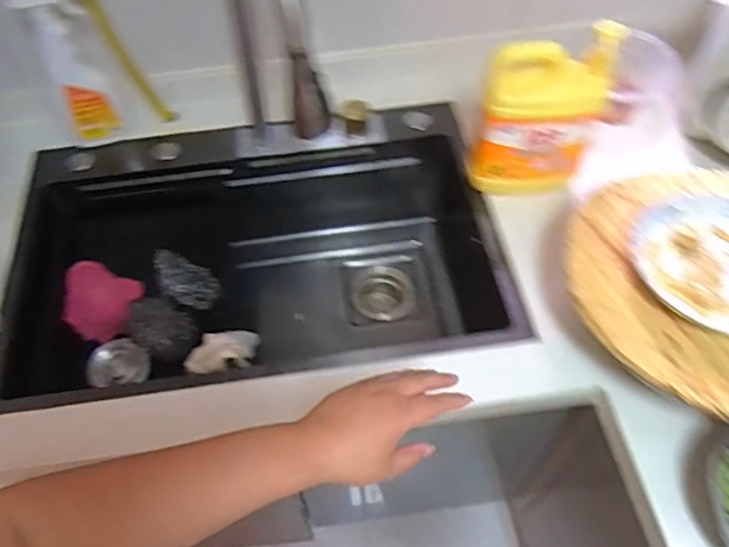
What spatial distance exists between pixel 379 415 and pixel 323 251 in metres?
0.628

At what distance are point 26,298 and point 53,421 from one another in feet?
0.834

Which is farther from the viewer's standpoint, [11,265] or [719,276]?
[11,265]

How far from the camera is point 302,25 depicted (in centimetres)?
59.6

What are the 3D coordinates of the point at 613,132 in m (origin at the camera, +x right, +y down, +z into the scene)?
(0.378, -0.215, 0.926)

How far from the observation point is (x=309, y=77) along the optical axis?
0.628 metres

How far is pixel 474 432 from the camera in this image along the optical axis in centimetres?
142.3

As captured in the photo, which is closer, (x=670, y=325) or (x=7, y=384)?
(x=670, y=325)

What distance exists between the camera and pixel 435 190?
1.035m

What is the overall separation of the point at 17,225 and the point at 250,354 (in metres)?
0.416

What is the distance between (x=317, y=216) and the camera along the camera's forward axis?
3.424 ft

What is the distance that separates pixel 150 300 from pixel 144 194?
17.8cm

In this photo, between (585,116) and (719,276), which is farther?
(585,116)

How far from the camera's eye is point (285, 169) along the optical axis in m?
0.955

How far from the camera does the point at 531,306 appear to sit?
2.555 ft

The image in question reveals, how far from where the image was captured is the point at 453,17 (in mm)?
988

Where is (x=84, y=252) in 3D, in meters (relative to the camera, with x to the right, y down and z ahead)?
(-0.435, -0.033, 0.912)

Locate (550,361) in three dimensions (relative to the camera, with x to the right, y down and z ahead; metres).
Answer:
(0.223, 0.106, 0.728)

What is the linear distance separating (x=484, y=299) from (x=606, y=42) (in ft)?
1.367

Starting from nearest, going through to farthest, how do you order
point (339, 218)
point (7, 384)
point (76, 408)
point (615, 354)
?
1. point (615, 354)
2. point (76, 408)
3. point (7, 384)
4. point (339, 218)

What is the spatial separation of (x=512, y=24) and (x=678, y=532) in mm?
783

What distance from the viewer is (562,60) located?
0.729 m

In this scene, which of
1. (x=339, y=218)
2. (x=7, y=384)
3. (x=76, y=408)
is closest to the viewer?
(x=76, y=408)
